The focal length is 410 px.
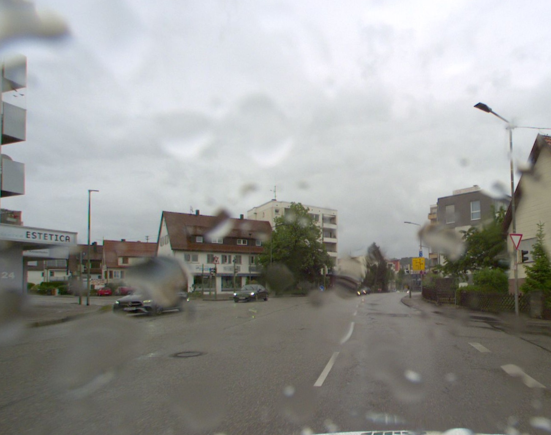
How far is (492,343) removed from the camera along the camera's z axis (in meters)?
8.56

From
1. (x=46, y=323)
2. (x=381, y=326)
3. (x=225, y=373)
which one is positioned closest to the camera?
(x=225, y=373)

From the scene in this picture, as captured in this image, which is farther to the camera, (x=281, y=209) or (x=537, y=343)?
(x=281, y=209)

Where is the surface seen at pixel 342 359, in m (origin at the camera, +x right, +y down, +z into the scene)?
(1.27, 2.71, 7.66)

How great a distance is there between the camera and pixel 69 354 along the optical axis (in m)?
10.0

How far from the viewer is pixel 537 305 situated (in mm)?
14195

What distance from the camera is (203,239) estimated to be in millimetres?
67693

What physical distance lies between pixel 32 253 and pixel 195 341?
77.7ft

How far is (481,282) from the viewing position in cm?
1976

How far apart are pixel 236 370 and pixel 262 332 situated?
5467 millimetres

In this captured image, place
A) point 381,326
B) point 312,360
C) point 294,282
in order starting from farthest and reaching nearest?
point 294,282
point 381,326
point 312,360

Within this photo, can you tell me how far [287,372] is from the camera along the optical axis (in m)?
6.81

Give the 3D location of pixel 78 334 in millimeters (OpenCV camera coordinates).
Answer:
(-5554, 3498, 13730)

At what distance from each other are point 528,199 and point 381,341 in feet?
52.3

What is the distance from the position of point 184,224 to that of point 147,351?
60.5 meters

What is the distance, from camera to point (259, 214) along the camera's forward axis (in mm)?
81361

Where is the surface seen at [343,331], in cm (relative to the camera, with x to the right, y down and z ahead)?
(208, 345, 1231)

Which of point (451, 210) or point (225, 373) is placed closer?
point (225, 373)

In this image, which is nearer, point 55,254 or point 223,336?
point 223,336

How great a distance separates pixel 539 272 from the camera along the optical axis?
593 inches

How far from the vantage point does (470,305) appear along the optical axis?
18456 mm

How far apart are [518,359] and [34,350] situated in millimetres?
10501

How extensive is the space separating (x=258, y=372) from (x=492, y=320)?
11.9 metres
